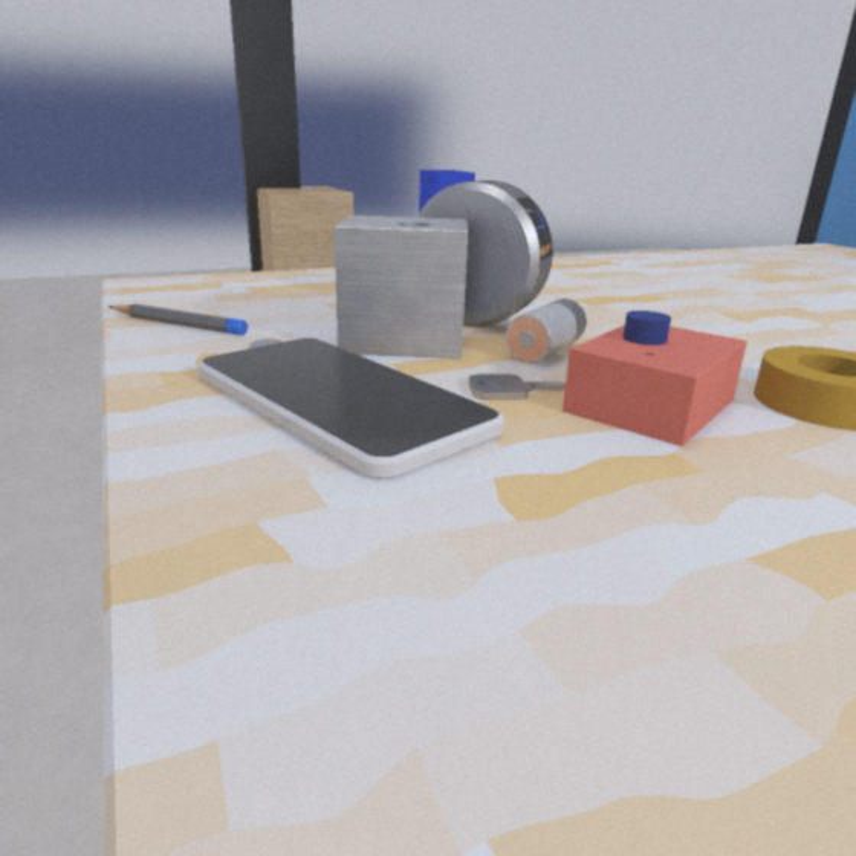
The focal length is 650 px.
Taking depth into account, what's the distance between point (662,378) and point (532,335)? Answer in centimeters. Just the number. 10
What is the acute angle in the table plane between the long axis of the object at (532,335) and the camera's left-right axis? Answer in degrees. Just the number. 56
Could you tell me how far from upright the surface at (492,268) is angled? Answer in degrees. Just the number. 0
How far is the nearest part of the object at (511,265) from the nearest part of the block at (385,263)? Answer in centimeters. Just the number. 1
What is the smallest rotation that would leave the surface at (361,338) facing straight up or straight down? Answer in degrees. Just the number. 90
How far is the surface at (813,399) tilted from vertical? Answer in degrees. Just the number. 0
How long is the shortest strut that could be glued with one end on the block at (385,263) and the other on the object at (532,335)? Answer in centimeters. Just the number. 2
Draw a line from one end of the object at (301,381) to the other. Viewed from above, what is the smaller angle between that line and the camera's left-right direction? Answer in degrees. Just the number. 47
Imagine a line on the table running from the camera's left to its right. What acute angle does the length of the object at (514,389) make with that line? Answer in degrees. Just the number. 6
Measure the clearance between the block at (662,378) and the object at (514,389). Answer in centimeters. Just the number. 1
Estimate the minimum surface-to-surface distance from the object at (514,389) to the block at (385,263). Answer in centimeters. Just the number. 3
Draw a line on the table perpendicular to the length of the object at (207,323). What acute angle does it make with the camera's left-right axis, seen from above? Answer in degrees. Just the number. 68
